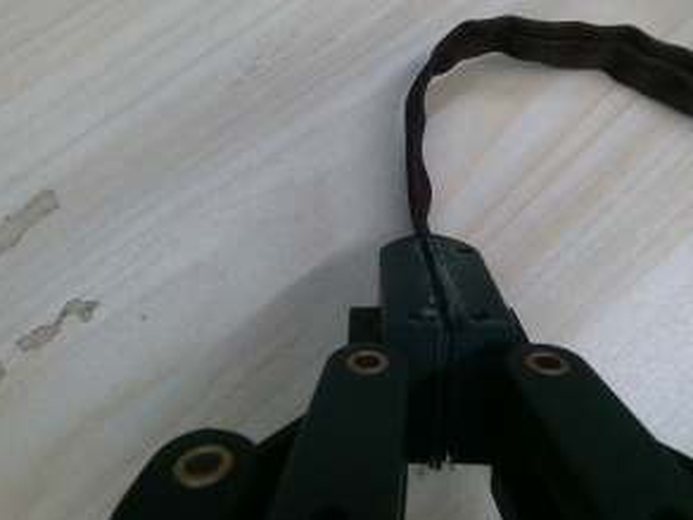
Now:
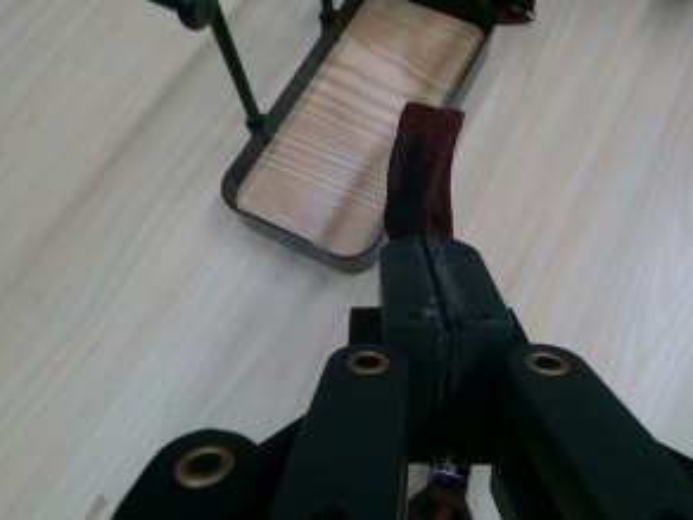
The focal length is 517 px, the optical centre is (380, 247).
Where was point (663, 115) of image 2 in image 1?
out of view
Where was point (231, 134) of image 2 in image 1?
out of view
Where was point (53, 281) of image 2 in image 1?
out of view
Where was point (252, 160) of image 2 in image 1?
out of view
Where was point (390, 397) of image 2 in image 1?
on the gripper
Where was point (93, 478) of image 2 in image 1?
[48, 152]
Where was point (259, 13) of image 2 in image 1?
out of view
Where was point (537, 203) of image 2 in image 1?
out of view
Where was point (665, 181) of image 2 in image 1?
out of view
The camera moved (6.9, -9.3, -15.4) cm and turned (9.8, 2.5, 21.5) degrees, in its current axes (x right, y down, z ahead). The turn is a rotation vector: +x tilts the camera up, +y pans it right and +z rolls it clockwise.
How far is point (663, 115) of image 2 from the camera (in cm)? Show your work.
Match in image 1: out of view, so can't triangulate
Depth ≈ 33.5 cm
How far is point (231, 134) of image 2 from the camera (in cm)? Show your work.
Match in image 1: out of view, so can't triangulate
Depth ≈ 34.4 cm
